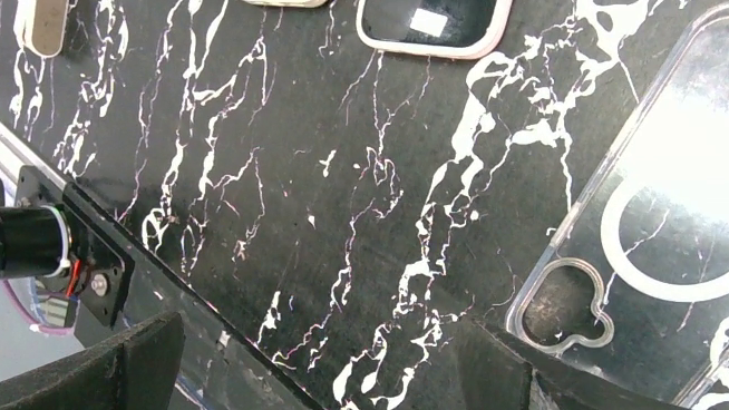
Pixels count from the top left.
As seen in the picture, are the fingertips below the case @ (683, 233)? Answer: yes
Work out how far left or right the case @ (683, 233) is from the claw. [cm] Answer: 14.1 right
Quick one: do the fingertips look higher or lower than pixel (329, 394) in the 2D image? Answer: higher
